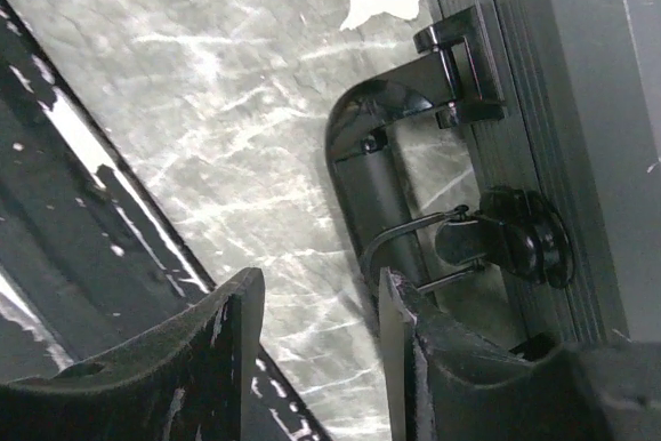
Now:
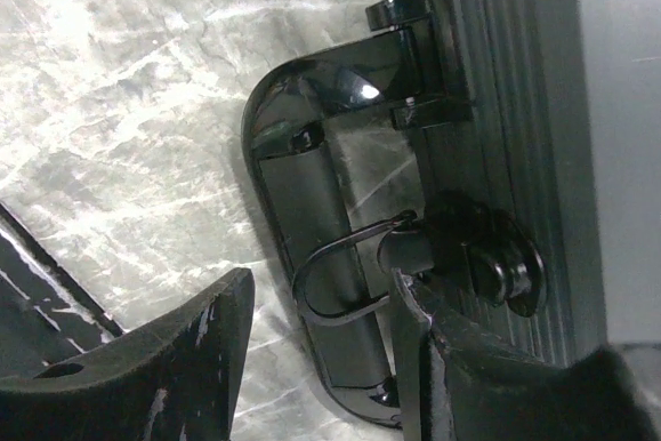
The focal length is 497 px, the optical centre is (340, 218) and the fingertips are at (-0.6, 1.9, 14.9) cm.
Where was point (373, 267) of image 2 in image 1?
[433, 254]
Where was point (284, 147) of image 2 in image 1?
[354, 150]
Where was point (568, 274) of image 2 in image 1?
[584, 239]
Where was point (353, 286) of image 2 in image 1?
[416, 270]
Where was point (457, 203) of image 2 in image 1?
[501, 194]
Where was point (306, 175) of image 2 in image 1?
[372, 172]
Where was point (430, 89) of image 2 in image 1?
[468, 95]
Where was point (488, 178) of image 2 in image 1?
[520, 167]
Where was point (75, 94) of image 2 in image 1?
[205, 116]
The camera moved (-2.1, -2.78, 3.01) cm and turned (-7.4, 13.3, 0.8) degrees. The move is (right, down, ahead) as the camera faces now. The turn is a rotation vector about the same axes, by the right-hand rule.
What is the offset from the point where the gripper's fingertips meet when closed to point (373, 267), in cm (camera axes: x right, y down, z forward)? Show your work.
Match in image 1: (433, 254)
Lens distortion: small
Corrected for the turn = (433, 254) rotated by (7.4, -13.3, -0.8) degrees = (316, 189)
Shift in y = 189 - 267 = -78 px
Pixels from centre = 189 - 218 = -29 px
Depth = (focal length * move down - pixels from centre * move ahead) / shift = (497 * (-2.78) - (-29) * 3.01) / (-78) = (-1381.66 - (-87.29)) / (-78) = -1294.37 / (-78) = 16.6 cm
Right of the camera = (x - centre x) * depth / focal length = (373 - 340) * 16.6 / 497 = 1.1 cm
Down from the camera = (y - centre y) * depth / focal length = (267 - 218) * 16.6 / 497 = 1.6 cm
From the fingertips = (right, down, depth) - fingertips = (1.1, 1.6, 16.6) - (-0.6, 1.9, 14.9) = (1.7, -0.3, 1.7) cm
Is that point where the fingertips would close? maybe
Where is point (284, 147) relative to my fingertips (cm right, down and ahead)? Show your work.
Match in image 1: (354, 150)
Lens distortion: small
Corrected for the turn = (354, 150) rotated by (7.4, -13.3, -0.8) degrees = (234, 81)
Shift in y = 81 - 147 = -66 px
Pixels from centre = 81 - 218 = -137 px
Depth = (focal length * move down - pixels from centre * move ahead) / shift = (497 * (-2.78) - (-137) * 3.01) / (-66) = (-1381.66 - (-412.37)) / (-66) = -969.29 / (-66) = 14.7 cm
Right of the camera = (x - centre x) * depth / focal length = (284 - 340) * 14.7 / 497 = -1.7 cm
Down from the camera = (y - centre y) * depth / focal length = (147 - 218) * 14.7 / 497 = -2.1 cm
From the fingertips = (right, down, depth) - fingertips = (-1.7, -2.1, 14.7) - (-0.6, 1.9, 14.9) = (-1.1, -4.0, -0.2) cm
Is that point where the fingertips would close? no
